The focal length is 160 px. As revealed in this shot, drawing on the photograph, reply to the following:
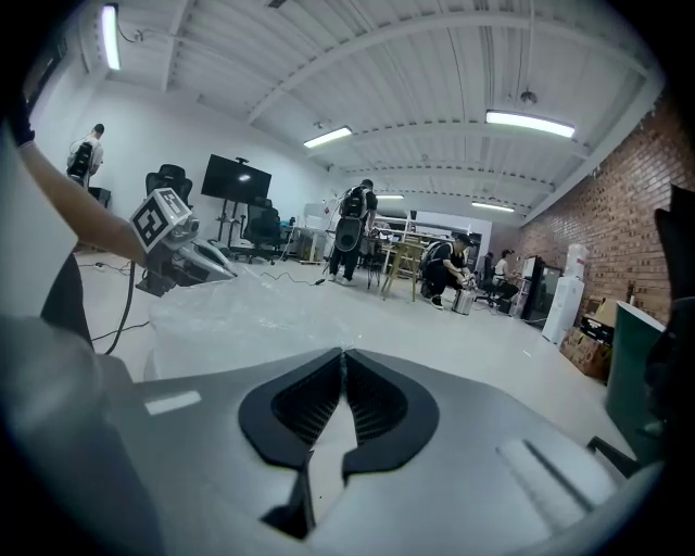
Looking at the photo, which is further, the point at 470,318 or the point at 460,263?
the point at 460,263

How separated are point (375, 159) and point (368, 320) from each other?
4101 millimetres

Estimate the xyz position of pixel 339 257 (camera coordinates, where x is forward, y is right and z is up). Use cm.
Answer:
(234.0, -10.4, 21.4)

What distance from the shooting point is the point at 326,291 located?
180.3 cm

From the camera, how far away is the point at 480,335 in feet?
4.123

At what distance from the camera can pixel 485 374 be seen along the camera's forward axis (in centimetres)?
68.4

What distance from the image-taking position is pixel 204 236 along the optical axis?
2.428 metres

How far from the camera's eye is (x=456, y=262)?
2.198 meters

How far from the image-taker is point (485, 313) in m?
2.102

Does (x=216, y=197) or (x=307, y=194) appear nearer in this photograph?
(x=216, y=197)

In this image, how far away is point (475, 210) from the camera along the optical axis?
4134 mm

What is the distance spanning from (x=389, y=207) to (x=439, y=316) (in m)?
5.029

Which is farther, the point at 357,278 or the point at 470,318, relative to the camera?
the point at 357,278

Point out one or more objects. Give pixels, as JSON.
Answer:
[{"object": "bag", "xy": [234, 311]}]

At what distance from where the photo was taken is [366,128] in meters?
2.572

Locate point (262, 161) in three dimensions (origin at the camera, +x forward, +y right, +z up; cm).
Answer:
(294.3, -184.2, 244.1)

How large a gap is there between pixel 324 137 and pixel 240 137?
1752 millimetres

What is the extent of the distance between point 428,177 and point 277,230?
13.509 feet
